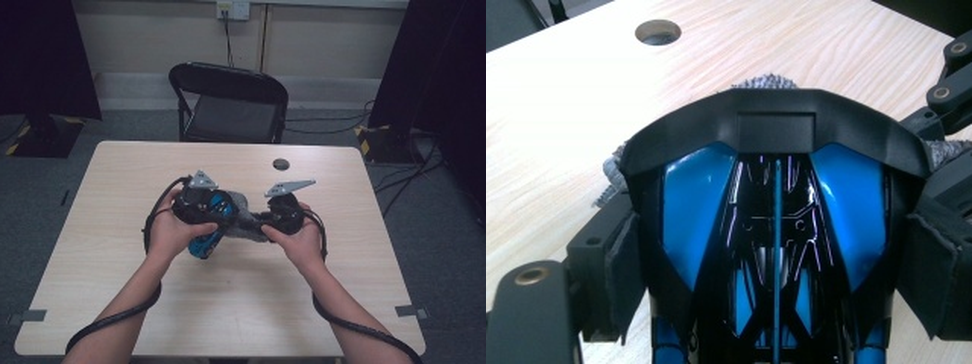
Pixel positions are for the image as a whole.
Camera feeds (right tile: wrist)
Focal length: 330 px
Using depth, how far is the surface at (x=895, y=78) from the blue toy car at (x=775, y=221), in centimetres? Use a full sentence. The surface at (x=895, y=78) and the blue toy car at (x=775, y=221) sit about 33.4 cm from each other.
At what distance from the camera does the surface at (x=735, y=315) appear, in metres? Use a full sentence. Along the camera's viewing axis, the surface at (x=735, y=315) is 0.077 m out.
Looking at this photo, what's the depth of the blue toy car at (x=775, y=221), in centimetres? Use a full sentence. The depth of the blue toy car at (x=775, y=221) is 7.5 cm.
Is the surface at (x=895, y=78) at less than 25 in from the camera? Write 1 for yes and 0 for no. 1
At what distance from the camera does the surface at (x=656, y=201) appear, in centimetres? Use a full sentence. The distance from the camera to the surface at (x=656, y=201) is 7.7 cm.
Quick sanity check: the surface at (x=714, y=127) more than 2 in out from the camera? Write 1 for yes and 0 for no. 1
